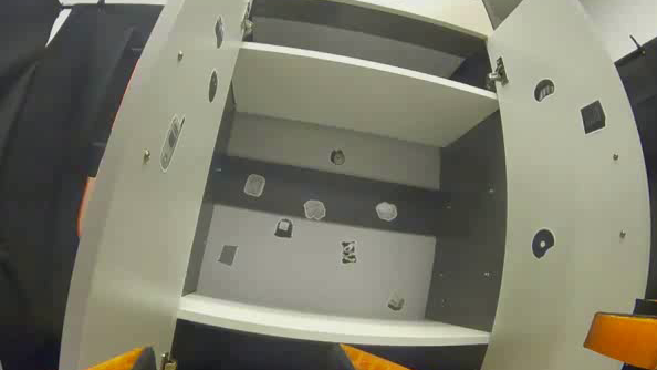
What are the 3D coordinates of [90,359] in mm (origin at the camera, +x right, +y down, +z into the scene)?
(-141, 129, 159)

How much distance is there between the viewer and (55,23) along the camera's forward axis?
854 millimetres

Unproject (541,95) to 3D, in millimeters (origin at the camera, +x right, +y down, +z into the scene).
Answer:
(347, -151, 472)

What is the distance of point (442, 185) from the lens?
2.628ft

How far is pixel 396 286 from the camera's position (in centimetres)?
73.9

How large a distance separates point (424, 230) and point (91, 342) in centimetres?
71.7

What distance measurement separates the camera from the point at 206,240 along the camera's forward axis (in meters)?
0.682

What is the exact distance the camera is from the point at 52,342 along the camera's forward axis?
28.69 inches

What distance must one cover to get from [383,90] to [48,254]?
99.5 cm

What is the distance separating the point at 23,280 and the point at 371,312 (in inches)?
36.95

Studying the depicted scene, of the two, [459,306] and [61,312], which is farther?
[61,312]

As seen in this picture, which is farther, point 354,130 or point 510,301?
point 354,130

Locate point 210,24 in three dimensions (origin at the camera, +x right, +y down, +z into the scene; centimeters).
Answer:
(-11.5, -19.2, 32.1)

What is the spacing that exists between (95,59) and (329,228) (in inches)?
36.02

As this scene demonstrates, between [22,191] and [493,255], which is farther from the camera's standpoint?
[22,191]

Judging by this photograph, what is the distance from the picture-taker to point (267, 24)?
66.2 cm

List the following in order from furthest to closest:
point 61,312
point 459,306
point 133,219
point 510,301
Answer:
point 61,312
point 459,306
point 510,301
point 133,219

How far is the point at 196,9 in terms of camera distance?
0.862ft

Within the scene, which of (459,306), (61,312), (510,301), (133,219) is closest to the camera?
(133,219)

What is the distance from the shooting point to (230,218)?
0.704m

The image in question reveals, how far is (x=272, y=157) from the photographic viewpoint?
754 mm

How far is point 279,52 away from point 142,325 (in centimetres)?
47.6

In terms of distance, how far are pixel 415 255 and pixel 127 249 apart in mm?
657
